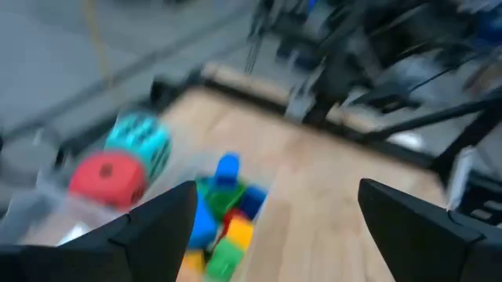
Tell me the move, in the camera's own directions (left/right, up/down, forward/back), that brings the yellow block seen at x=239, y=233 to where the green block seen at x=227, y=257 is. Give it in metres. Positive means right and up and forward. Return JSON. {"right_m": -0.011, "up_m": -0.014, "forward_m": -0.032}
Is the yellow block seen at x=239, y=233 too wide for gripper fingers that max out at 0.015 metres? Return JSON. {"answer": true}
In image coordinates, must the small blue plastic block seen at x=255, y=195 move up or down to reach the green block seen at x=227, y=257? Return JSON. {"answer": "down"}
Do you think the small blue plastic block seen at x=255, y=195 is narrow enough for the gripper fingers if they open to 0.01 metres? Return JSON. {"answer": false}
